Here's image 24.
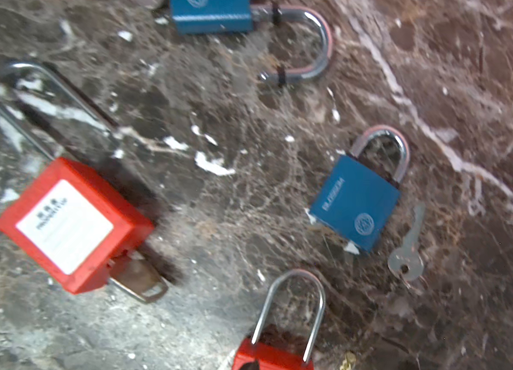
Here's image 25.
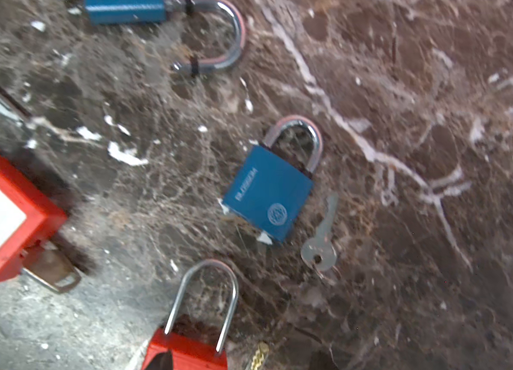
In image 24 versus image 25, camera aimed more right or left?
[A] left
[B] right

[A]

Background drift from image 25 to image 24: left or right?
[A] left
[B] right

[B]

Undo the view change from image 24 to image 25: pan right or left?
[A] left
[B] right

[A]

